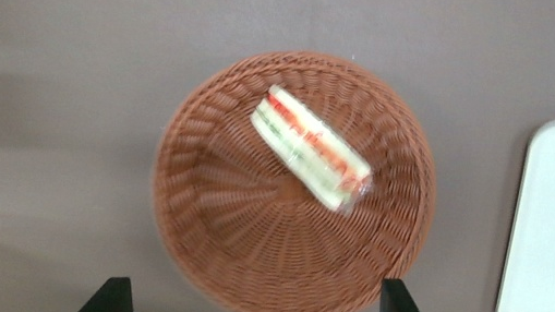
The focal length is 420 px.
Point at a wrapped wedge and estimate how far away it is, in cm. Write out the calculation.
Pixel: (312, 151)
Edges: (291, 169), (330, 128)
Apparent span = √((330 − 291)² + (169 − 128)²) = 57 px
True span ≈ 5.2 cm
Distance from the camera = focal length × true span / apparent span = 420 × 5.2 / 57 = 38.3 cm
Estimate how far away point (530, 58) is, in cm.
46.7
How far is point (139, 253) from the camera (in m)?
0.508
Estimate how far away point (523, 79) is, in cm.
47.1
